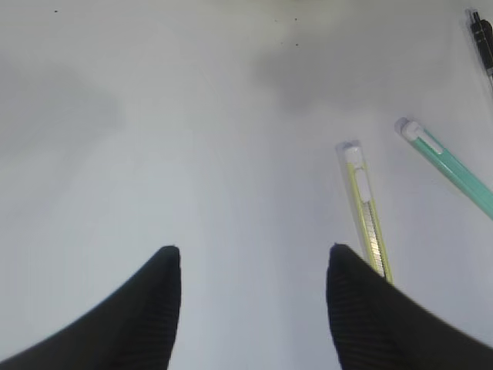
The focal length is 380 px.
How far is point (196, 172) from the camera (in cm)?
31.9
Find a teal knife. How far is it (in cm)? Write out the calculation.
Position in the image: (451, 165)
Edges: (442, 173), (456, 158)
Span in the image = √((456 - 442)² + (173 - 158)²) = 21 px
Real span ≈ 1.7 cm
Depth = focal length · real span / span in the image = 380 · 1.7 / 21 = 30.8 cm
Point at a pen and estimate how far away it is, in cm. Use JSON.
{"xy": [483, 35], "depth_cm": 33.6}
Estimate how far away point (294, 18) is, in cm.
32.7
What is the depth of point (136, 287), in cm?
9.1
